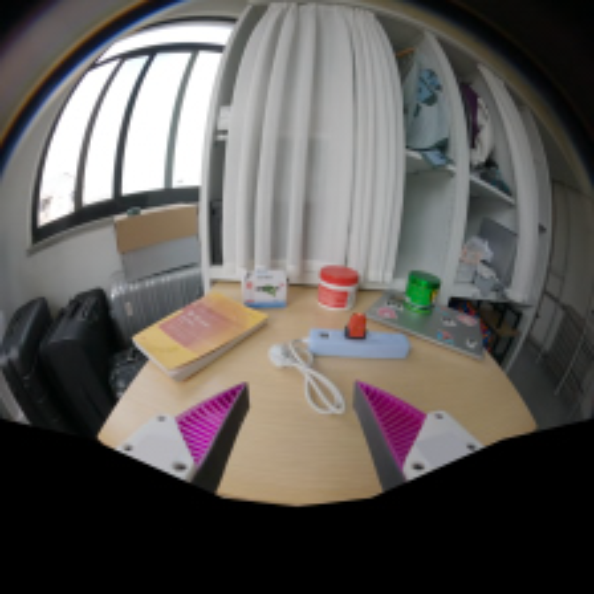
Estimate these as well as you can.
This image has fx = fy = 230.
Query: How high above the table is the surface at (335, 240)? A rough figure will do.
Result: 15 cm.
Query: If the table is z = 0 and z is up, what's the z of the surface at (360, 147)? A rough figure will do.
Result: 41 cm.
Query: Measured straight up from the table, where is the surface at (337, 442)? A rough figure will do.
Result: 0 cm.
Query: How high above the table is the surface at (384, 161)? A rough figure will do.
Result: 38 cm.
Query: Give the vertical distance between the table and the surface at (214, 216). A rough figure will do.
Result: 20 cm.
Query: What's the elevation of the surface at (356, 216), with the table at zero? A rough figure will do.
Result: 22 cm.
